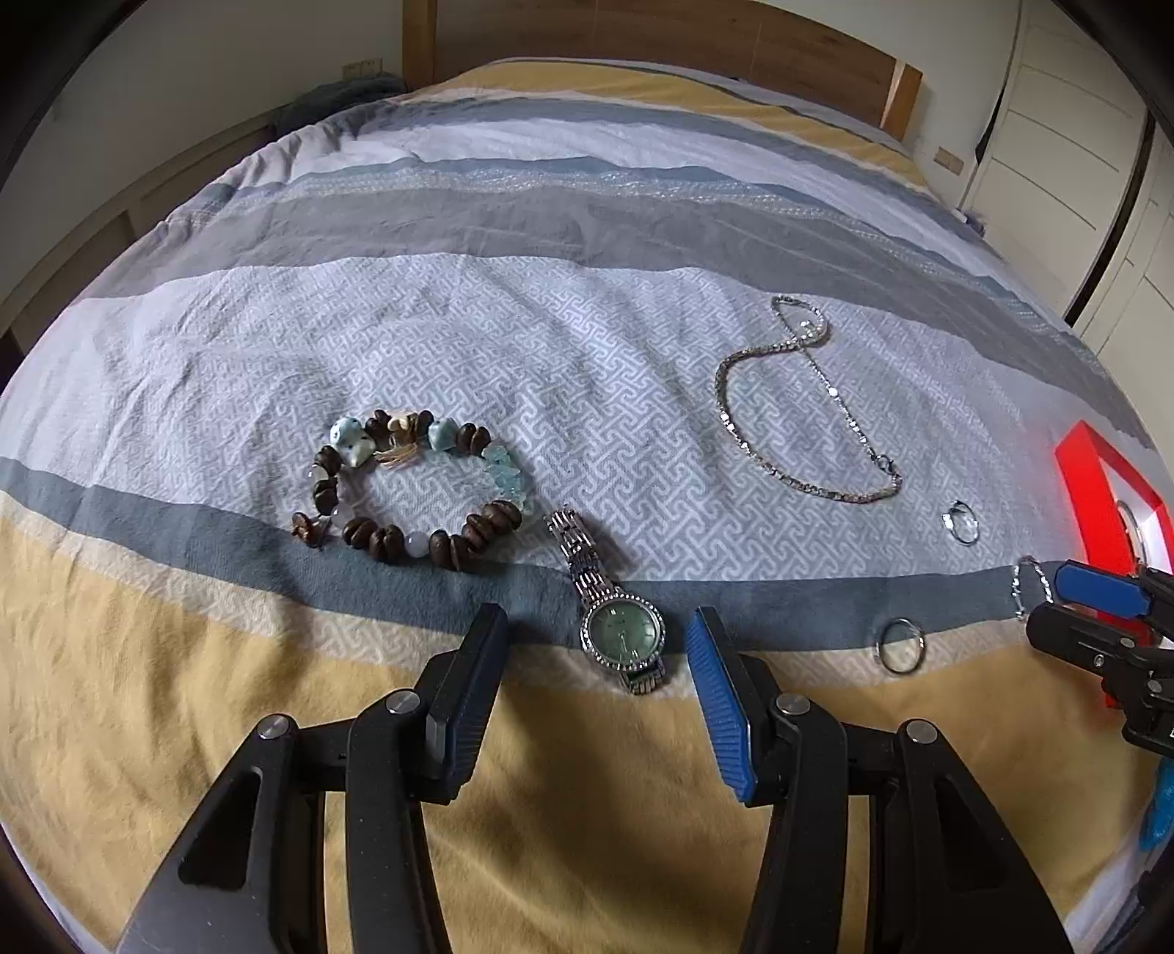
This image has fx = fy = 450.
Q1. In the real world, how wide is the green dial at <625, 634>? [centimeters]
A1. It's about 1.8 cm across.

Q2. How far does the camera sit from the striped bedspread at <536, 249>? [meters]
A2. About 0.235 m from the camera.

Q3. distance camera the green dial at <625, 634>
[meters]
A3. It's about 0.119 m away.

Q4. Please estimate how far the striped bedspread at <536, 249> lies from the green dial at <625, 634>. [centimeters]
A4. Roughly 22.0 cm in a straight line.

